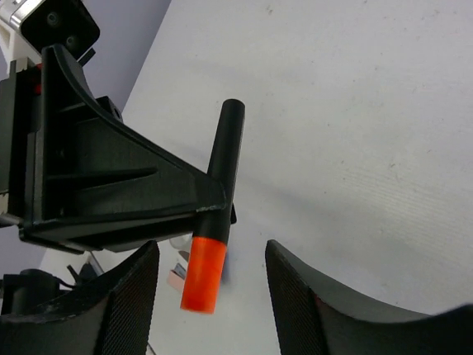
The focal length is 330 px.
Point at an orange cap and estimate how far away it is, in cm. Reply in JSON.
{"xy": [207, 251], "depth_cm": 14.3}
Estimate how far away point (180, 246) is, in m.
0.417
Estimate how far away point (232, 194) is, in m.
0.155
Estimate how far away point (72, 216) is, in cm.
15.1
